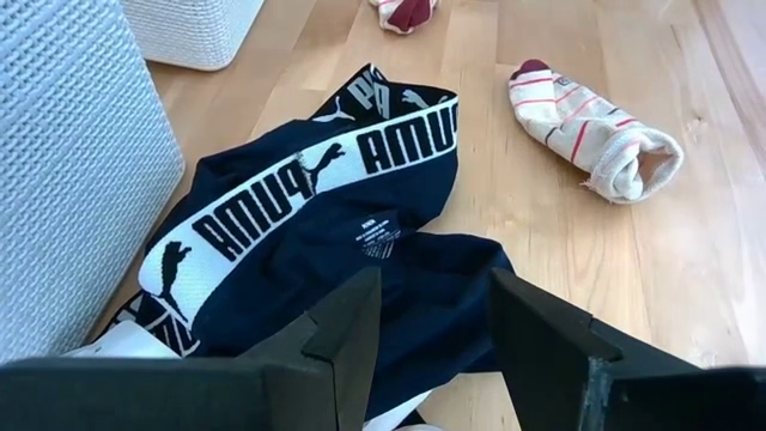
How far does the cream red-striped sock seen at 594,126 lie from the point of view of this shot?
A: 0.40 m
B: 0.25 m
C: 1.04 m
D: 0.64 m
B
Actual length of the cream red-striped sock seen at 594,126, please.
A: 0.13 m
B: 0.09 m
A
